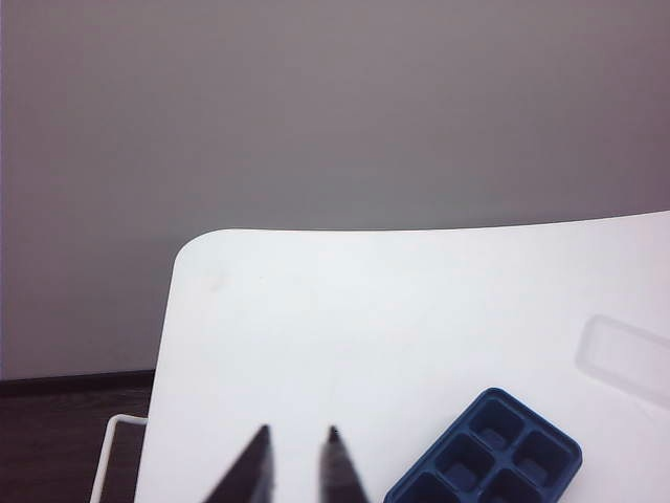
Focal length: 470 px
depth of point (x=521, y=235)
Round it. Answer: 49 centimetres
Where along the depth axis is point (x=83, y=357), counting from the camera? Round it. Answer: 101 centimetres
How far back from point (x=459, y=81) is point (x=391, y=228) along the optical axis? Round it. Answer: 17 centimetres
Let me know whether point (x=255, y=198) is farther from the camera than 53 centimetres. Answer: yes
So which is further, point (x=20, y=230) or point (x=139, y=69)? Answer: point (x=20, y=230)
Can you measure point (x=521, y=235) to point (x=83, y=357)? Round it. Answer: 93 centimetres
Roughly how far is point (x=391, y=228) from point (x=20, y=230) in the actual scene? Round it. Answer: 64 centimetres
